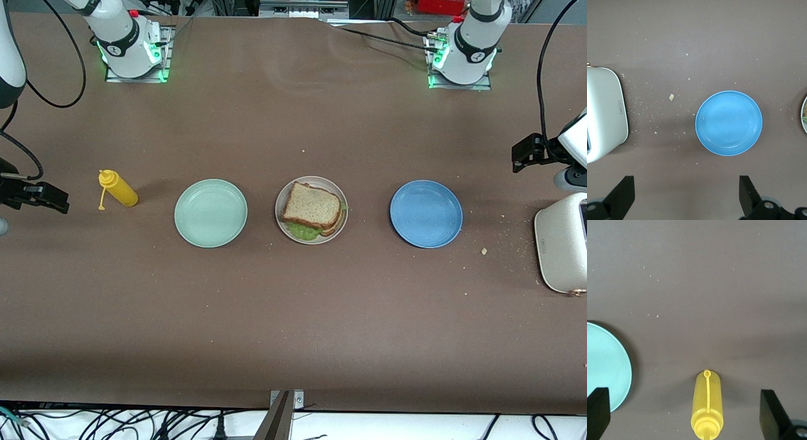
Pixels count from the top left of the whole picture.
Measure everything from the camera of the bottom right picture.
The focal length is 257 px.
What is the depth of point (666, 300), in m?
0.487
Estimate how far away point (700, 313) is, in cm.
48.9
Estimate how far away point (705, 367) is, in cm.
50.5
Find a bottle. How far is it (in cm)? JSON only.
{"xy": [707, 406], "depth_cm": 38.4}
